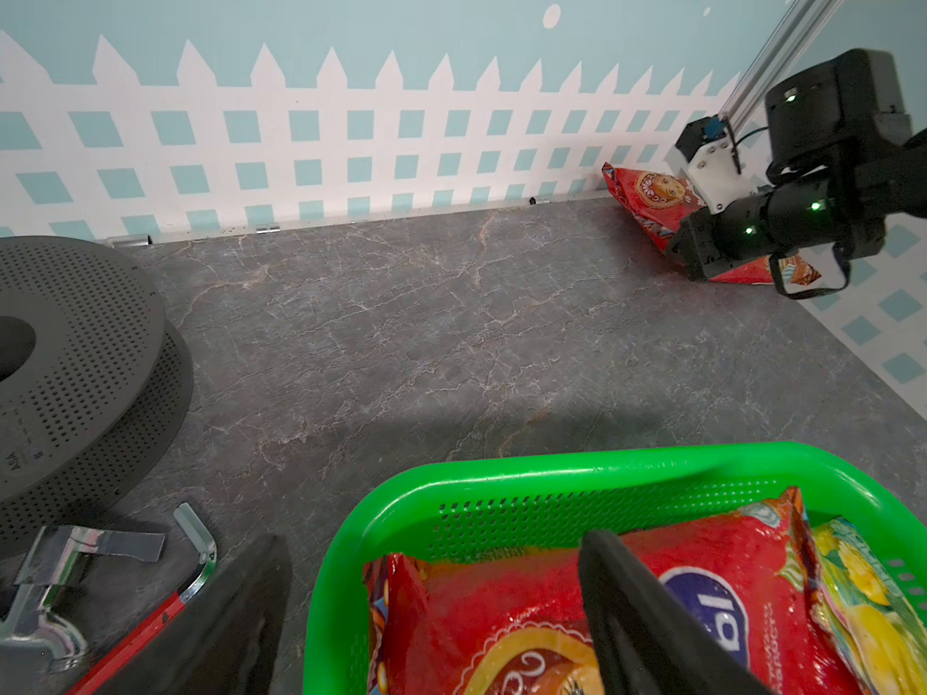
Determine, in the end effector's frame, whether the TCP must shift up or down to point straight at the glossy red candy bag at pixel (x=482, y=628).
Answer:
down
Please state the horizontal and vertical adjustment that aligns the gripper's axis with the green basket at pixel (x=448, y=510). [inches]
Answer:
right 0.5, then down 3.6
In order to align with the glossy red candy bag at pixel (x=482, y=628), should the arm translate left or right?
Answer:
right
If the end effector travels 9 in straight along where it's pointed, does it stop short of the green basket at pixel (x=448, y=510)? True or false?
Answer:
False
